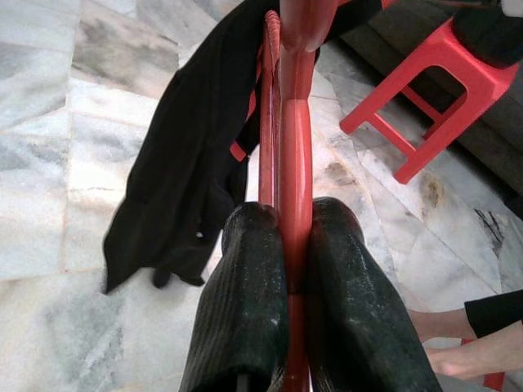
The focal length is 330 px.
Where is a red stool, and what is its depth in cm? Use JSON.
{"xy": [485, 82], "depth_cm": 94.2}
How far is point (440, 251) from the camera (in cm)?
115.9
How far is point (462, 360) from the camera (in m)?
0.680
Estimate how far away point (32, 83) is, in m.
0.874
